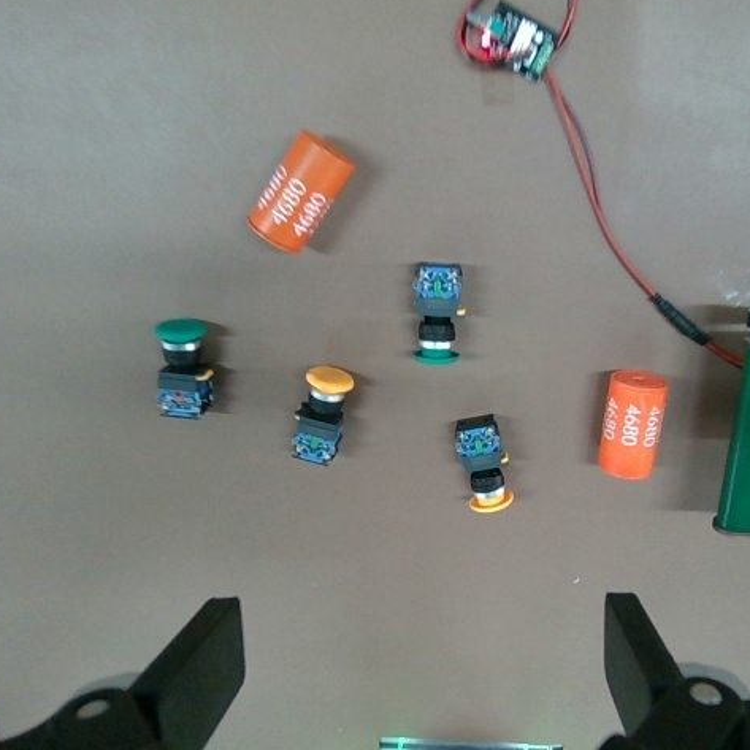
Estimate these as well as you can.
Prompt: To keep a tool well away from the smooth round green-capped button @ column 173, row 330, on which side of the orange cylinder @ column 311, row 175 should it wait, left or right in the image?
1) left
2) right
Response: 2) right

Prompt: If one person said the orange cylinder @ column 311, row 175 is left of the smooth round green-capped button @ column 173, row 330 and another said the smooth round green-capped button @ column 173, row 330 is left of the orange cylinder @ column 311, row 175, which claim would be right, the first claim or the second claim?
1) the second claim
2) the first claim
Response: 1) the second claim

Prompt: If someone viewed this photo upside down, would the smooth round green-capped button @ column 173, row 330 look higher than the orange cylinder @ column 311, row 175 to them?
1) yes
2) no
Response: 1) yes

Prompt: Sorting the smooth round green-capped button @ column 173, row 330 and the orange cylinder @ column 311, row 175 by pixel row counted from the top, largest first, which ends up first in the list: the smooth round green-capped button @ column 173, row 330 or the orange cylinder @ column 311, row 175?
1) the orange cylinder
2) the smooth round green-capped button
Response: 2) the smooth round green-capped button

